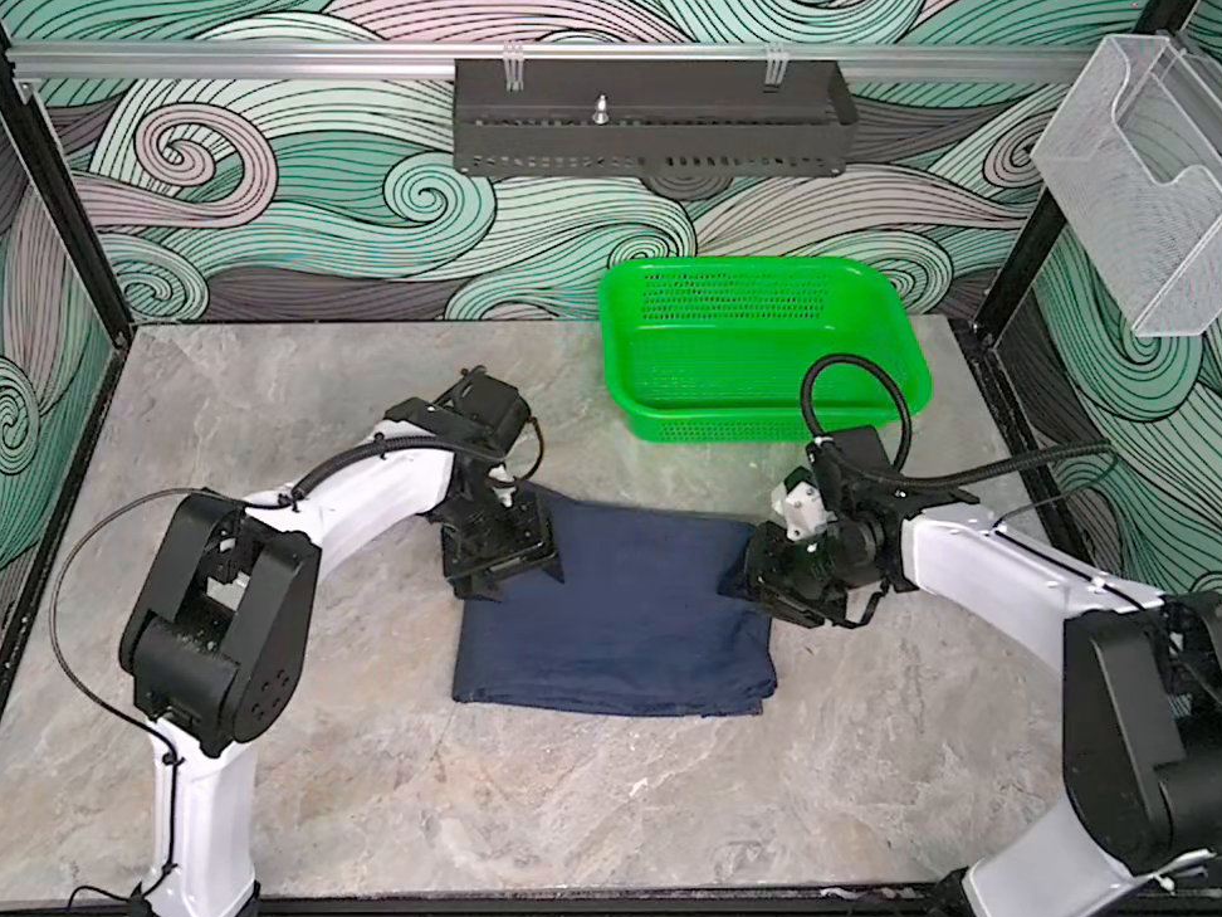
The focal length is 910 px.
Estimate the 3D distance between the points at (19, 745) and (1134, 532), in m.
1.184
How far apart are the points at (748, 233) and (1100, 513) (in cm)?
53.2
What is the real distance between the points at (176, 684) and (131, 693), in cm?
44.4
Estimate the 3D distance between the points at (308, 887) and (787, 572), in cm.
50.7
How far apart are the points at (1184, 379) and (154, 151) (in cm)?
116.4
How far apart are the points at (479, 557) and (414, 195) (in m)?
0.519
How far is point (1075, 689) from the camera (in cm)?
49.1
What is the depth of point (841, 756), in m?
0.872
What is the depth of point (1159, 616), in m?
0.504
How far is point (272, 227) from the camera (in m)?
1.173
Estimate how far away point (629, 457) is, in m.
1.114
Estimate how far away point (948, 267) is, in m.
1.242
